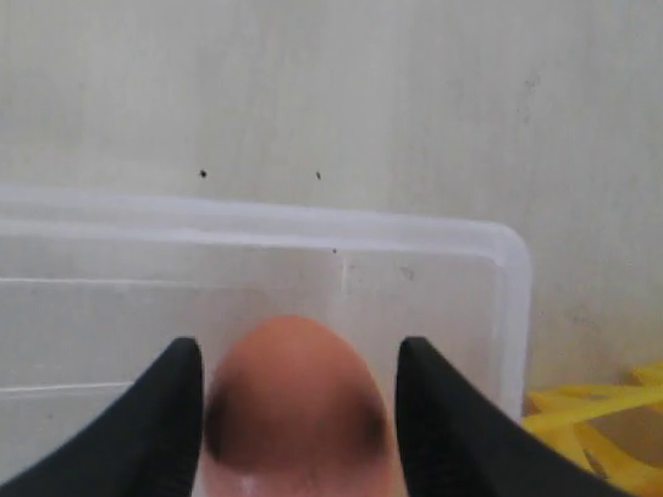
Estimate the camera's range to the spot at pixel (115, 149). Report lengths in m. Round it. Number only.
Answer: 0.14
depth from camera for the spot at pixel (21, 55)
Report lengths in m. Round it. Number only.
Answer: 0.13
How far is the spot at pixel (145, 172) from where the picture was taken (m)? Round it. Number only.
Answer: 0.14
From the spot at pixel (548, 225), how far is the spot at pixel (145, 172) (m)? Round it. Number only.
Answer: 0.13
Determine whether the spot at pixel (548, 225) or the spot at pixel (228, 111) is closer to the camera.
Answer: spot at pixel (228, 111)
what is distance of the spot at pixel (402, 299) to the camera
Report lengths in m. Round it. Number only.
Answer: 0.17
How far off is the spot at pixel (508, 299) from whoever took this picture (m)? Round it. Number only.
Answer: 0.19
